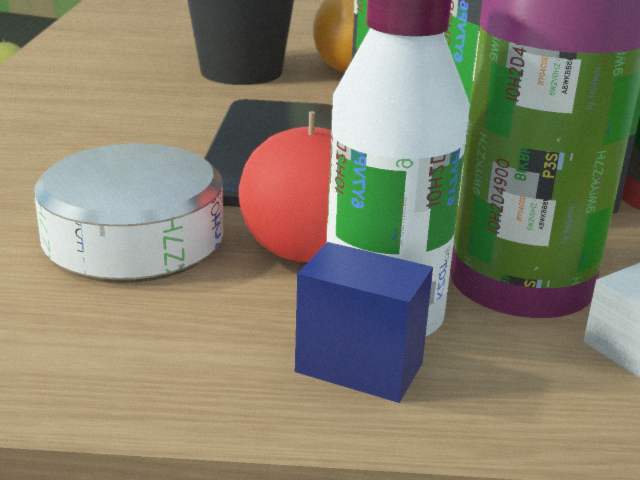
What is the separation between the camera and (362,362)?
1.049ft

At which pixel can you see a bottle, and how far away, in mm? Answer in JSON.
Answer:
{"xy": [400, 142], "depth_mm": 314}

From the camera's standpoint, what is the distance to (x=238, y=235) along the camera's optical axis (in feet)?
1.42

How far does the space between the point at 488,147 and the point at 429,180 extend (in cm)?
4.4

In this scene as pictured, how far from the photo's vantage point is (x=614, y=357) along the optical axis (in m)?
0.35

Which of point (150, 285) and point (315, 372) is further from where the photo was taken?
point (150, 285)

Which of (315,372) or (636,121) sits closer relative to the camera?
(315,372)

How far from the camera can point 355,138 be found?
320 mm

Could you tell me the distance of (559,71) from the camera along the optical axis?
324 millimetres

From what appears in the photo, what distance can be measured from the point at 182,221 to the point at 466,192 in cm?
12.3

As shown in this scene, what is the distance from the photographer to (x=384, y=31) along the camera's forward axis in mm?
309

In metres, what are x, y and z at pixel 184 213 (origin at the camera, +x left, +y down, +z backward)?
(0.059, -0.011, -0.381)

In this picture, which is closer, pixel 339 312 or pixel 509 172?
pixel 339 312

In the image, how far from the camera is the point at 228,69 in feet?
2.06

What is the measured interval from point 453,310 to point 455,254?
29 mm

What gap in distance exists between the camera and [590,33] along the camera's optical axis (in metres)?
0.32

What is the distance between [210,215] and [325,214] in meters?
0.06

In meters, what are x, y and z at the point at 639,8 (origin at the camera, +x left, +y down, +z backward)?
(-0.116, -0.084, -0.319)
